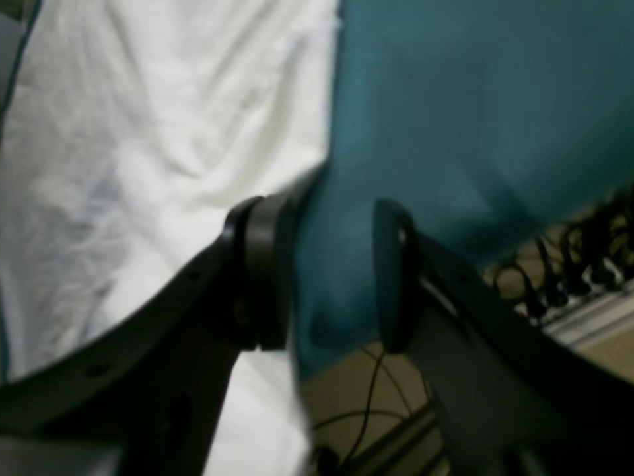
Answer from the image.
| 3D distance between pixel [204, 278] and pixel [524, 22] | 107 mm |
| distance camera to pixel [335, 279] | 139 mm |
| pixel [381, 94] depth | 124 mm |
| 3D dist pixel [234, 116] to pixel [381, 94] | 79 mm |
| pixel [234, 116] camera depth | 173 mm |
